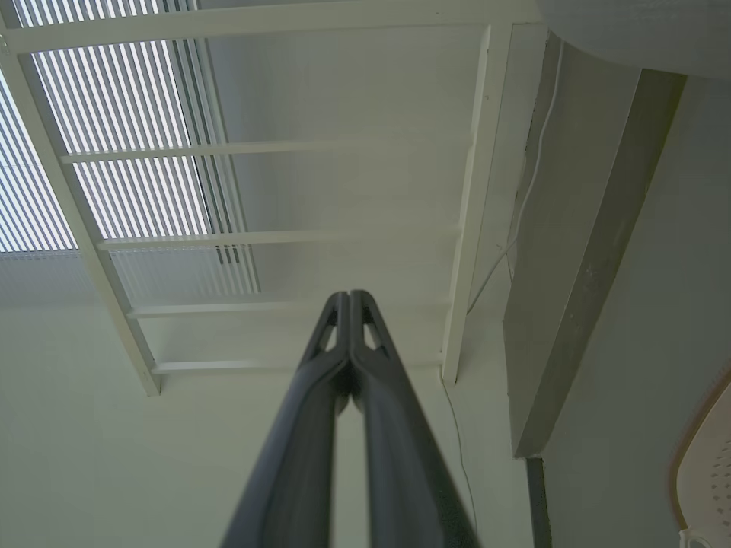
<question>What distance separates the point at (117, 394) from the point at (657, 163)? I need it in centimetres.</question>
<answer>137.0 cm.</answer>
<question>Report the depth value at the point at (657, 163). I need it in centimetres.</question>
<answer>60.7 cm.</answer>
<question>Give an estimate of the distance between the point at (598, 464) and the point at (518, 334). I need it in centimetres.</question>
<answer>32.3 cm.</answer>
